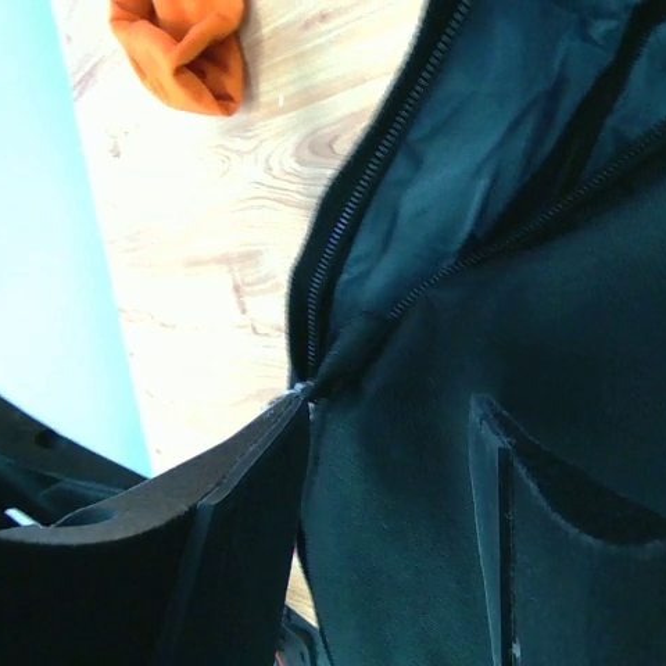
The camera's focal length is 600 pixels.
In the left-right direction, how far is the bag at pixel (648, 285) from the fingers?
Right: 5.6 cm.
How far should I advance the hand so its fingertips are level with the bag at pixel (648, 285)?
Around 0.8 cm.
